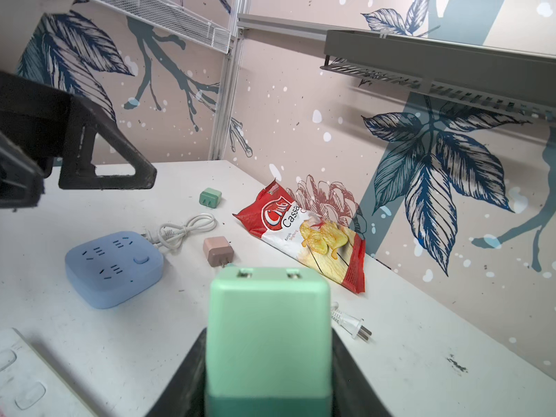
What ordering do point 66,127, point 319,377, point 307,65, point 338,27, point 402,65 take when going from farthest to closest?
point 307,65 → point 338,27 → point 402,65 → point 66,127 → point 319,377

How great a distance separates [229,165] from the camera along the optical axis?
0.819 meters

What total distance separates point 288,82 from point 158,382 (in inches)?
27.43

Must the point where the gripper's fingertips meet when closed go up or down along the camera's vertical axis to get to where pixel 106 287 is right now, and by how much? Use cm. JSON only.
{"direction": "down", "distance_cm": 3.9}

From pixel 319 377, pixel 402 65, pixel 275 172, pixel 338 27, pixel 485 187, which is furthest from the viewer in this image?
pixel 275 172

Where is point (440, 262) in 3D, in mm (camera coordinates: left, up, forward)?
(-352, -109, 529)

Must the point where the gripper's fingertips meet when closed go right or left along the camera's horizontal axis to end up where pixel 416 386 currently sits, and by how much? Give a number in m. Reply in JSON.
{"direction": "right", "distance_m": 0.190}

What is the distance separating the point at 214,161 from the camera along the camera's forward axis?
813 mm

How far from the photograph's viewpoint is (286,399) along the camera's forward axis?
0.072m

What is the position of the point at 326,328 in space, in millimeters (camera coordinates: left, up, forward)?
(-15, -35, 75)

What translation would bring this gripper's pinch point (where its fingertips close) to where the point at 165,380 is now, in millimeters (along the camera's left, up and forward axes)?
(111, -118, 145)

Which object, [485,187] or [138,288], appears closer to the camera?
[138,288]

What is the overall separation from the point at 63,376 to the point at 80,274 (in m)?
0.102

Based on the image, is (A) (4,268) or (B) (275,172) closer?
(A) (4,268)

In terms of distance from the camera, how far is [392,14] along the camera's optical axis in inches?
20.11

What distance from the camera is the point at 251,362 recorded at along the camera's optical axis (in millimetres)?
72

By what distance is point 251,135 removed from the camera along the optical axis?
79.7cm

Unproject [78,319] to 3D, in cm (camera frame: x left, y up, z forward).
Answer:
(22.9, -11.9, 25.9)

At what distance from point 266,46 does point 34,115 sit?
0.706 metres

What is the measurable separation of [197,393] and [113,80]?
2.380 ft

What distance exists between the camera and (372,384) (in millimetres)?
309

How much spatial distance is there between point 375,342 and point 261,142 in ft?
1.985

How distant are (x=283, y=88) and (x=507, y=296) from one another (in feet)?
2.267

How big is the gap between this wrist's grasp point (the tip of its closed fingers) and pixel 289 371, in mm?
24

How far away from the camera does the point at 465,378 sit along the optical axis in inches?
14.33

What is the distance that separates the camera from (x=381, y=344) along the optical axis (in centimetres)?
36.7

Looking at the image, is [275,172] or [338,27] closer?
[338,27]
